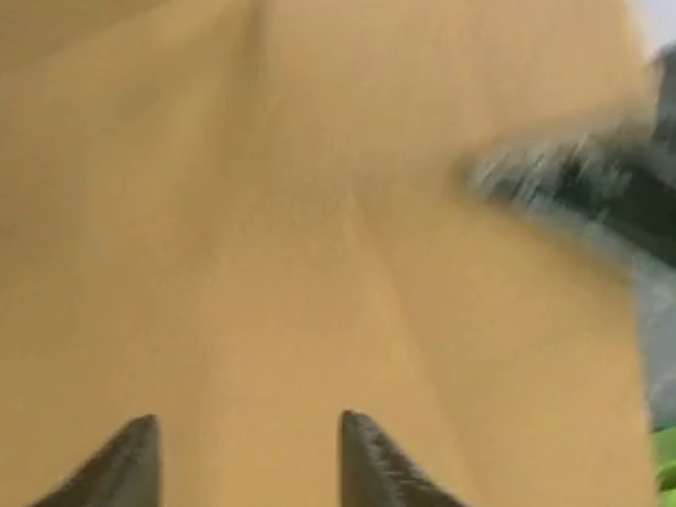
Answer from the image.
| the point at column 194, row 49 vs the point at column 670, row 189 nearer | the point at column 194, row 49 |
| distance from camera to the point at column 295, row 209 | 19cm |
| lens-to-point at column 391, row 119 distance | 18cm |
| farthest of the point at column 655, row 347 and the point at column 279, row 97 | the point at column 655, row 347 |
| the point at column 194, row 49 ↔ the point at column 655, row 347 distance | 62cm |
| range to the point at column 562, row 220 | 20cm |
